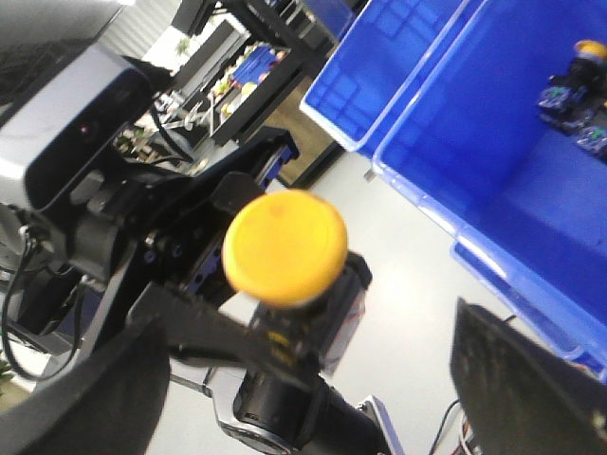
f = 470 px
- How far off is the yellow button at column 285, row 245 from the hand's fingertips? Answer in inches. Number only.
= 1.3
